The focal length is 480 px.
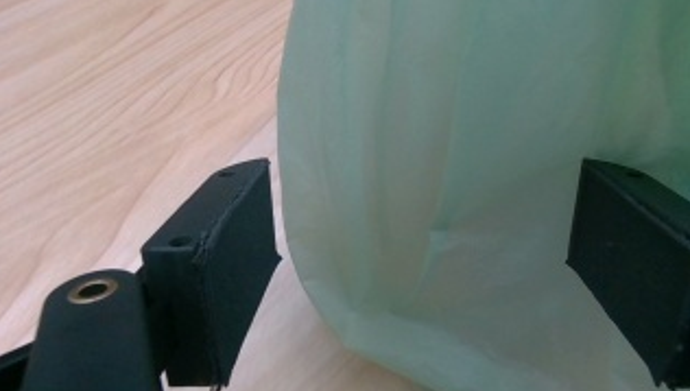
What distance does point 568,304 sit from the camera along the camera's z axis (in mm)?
113

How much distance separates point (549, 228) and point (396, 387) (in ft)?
0.267

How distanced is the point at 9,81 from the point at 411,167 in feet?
0.725

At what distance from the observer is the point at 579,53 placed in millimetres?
91

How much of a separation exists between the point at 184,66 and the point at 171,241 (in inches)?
7.42

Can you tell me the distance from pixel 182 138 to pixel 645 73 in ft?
0.610

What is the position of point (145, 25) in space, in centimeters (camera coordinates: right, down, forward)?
(-10.7, -9.2, 26.2)

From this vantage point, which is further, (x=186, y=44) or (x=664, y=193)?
(x=186, y=44)

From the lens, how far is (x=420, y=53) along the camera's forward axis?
110 mm

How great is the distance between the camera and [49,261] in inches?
7.47

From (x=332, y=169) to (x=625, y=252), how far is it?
0.079 m

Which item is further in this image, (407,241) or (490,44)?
(407,241)

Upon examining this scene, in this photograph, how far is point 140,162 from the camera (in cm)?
21.3

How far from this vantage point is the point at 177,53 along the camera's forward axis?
249mm

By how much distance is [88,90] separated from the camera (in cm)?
23.7

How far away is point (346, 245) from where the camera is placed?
14.4cm

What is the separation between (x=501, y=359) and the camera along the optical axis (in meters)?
0.137

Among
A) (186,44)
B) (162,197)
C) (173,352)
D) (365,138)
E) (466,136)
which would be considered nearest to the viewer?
(173,352)

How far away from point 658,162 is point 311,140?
88 millimetres

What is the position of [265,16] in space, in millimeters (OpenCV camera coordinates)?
(-43, -98, 262)

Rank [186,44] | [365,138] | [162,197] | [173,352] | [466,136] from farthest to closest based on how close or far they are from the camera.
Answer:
[186,44]
[162,197]
[365,138]
[466,136]
[173,352]

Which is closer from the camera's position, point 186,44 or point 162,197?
point 162,197

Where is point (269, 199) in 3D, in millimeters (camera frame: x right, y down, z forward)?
(-17, 1, 110)
